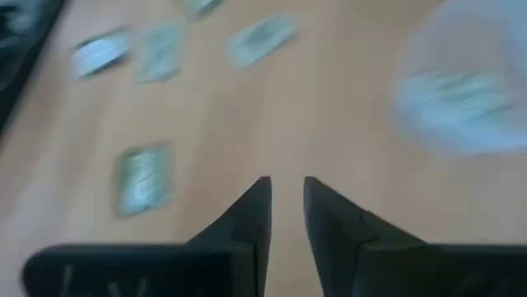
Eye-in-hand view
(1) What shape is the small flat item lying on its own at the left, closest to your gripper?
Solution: Rectangular
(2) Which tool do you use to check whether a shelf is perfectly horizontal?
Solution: A spirit level
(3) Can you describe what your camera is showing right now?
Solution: I see a blurry view of a light brown surface with several small, flat, greenish packets scattered on the left and towards the top. On the right is a pale, see-through object with something greenish in or behind it. The two black fingers of my gripper are at the bottom of the view.
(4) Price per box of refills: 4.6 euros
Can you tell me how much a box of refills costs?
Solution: A box of refills costs 4.6 euros.
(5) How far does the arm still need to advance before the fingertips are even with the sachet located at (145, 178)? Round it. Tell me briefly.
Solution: 0.09 meters ahead.
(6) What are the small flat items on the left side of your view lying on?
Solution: A light brown surface
